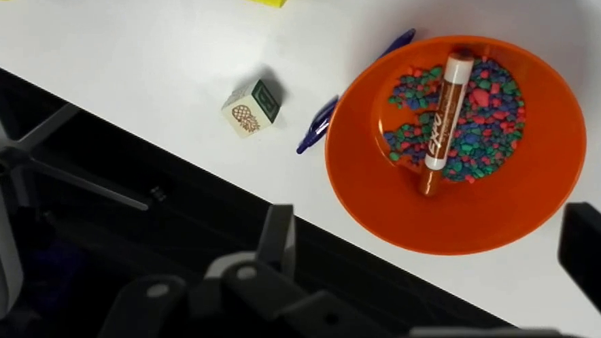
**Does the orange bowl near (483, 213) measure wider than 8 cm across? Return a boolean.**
true

